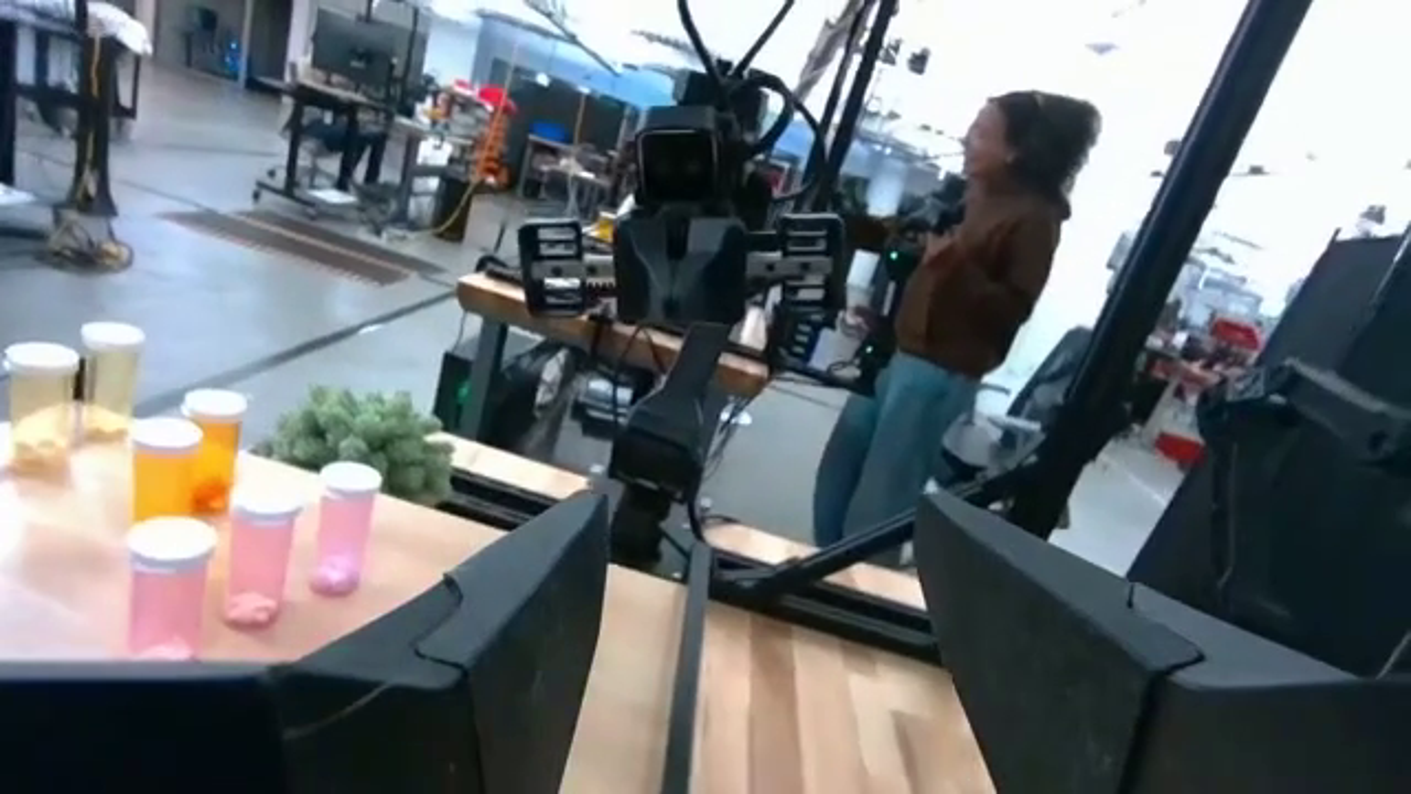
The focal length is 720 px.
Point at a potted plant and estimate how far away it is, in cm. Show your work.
Position in the image: (369, 428)
Opposite edges: (293, 412), (451, 460)
Span in pixels = √((451 − 293)² + (460 − 412)²) = 165 px
True span ≈ 12.6 cm
Depth = focal length × true span ÷ span in pixels = 720 × 12.6 ÷ 165 = 55.0 cm
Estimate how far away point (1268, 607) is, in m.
0.694
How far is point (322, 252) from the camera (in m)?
4.395
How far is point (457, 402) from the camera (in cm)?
217.5
